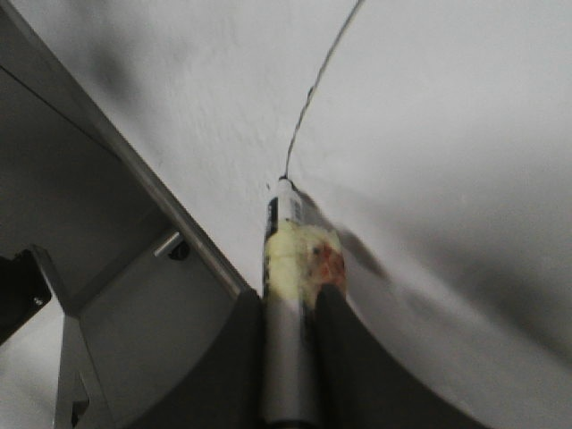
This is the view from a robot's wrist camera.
Query: what depth is the surface at (41, 315) at
Use millimetres. Tell me briefly.
Result: Around 461 mm.
Query: What's the z-distance of the surface at (523, 222) from the camera in millimetres? Answer in a sentence.
Result: The surface at (523, 222) sits about 127 mm away.
Query: i need the depth for the surface at (27, 29)
Use millimetres. Answer in a sentence.
Result: The depth is 560 mm.
Query: What distance is the surface at (486, 56) from the camera at in millimetres? Answer in a sentence.
Result: That's 124 mm.
Query: Estimate how far from the lens the surface at (262, 143) is. Use millimetres. Answer in a sentence.
Result: It's roughly 218 mm from the lens.
Query: Tell me: the surface at (388, 401) or the surface at (79, 45), which is nearer the camera? Answer in a sentence.
Result: The surface at (388, 401) is nearer the lens.
Query: How far is the surface at (79, 45) away from the surface at (262, 143) in millimetres? Tell me briefly.
Result: Around 293 mm, point to point.
Query: Report the point-to-point distance between the surface at (27, 29) and the surface at (523, 222). Use millimetres. Tell me briefly.
Result: 632 mm
